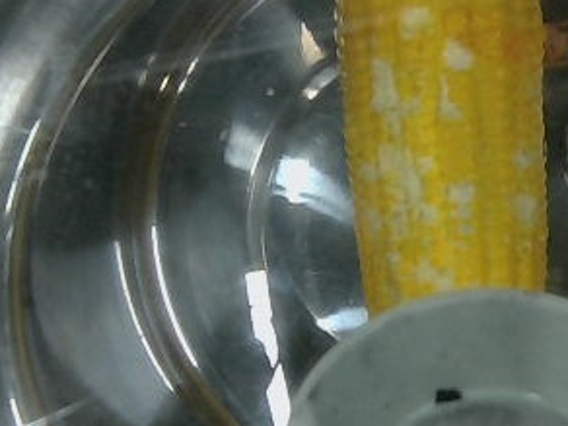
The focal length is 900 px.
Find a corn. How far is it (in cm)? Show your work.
Pixel: (440, 45)
Endpoints: (346, 121), (540, 105)
Size in the image = √((540 - 346)² + (121 - 105)²) = 195 px
Real size ≈ 4.7 cm
Depth = focal length × real size / size in the image = 900 × 4.7 / 195 = 21.7 cm
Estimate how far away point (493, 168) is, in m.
0.212
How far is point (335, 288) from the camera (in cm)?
28.7
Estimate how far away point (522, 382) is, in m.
0.145
